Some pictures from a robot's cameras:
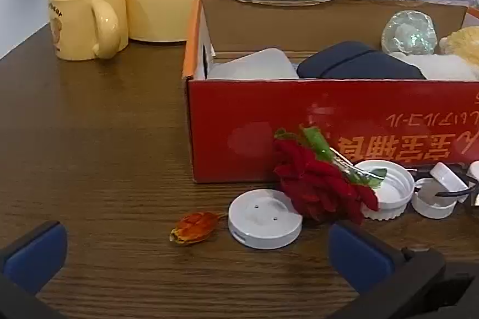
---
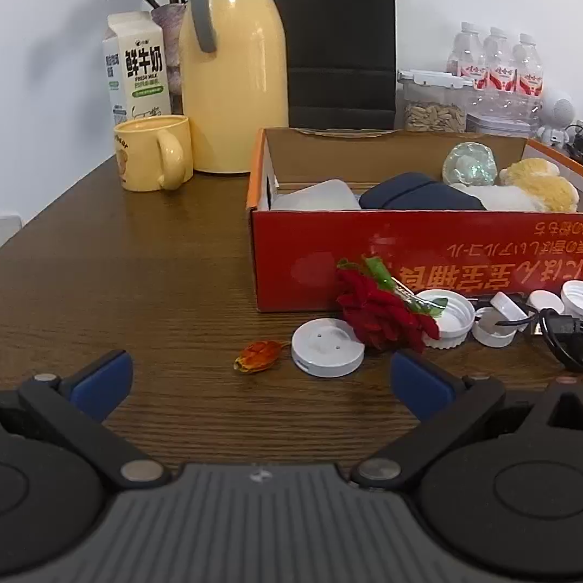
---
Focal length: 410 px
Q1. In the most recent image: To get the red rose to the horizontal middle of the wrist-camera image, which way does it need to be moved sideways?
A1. Left

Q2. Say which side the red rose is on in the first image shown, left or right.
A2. Right

